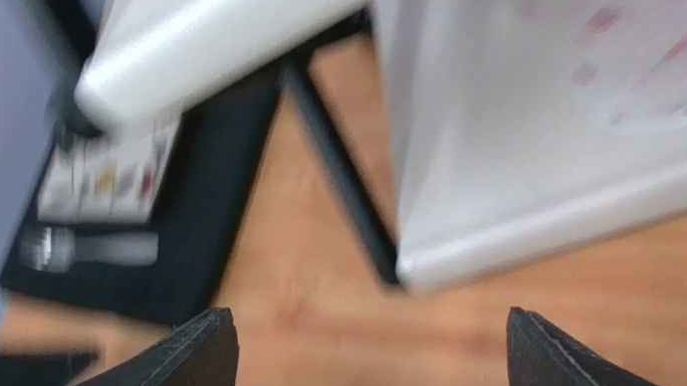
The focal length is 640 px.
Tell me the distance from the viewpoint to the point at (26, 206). 0.724 m
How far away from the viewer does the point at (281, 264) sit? 0.466 m
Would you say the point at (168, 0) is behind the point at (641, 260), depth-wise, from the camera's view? Nope
